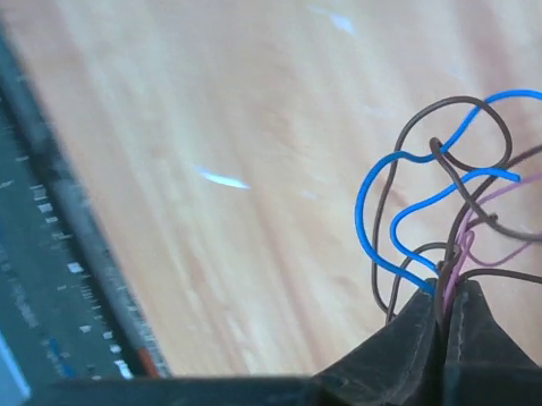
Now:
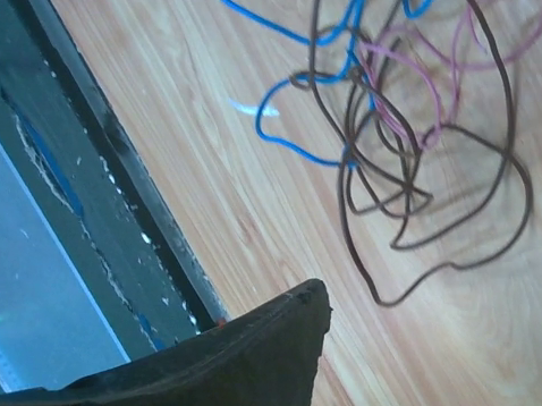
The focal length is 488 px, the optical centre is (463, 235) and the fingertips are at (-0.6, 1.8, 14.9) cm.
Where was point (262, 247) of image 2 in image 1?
[207, 293]
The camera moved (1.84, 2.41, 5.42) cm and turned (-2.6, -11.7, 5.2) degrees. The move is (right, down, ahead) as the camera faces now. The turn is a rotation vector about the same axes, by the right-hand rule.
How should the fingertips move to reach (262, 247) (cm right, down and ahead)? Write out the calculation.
Match in image 1: (207, 293)
Lens distortion: small
Corrected for the turn = (207, 293) rotated by (2.6, 11.7, -5.2) degrees = (329, 284)
Shift in x = 329 - 262 = 67 px
Pixels from centre = 329 - 463 = -134 px
Depth = (focal length * move right - pixels from centre * move ahead) / shift = (488 * 1.84 - (-134) * 5.42) / 67 = (897.92 - (-726.28)) / 67 = 1624.2 / 67 = 24.2 cm
Right of the camera = (x - centre x) * depth / focal length = (262 - 463) * 24.2 / 488 = -10.0 cm
Down from the camera = (y - centre y) * depth / focal length = (247 - 235) * 24.2 / 488 = 0.6 cm
From the fingertips = (right, down, depth) - fingertips = (-10.0, 0.6, 24.2) - (-0.6, 1.8, 14.9) = (-9.4, -1.2, 9.3) cm
Between the fingers? no
